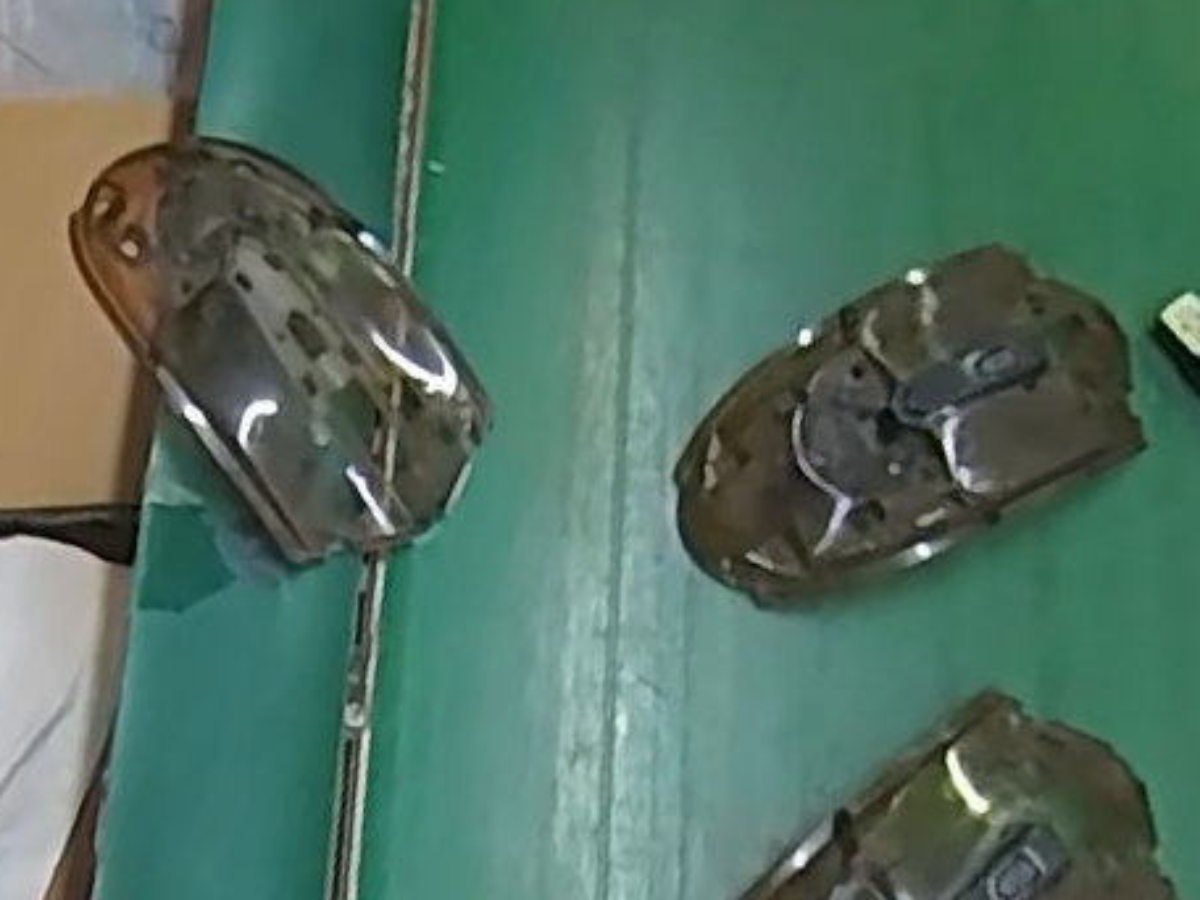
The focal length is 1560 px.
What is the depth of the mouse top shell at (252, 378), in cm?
35.0
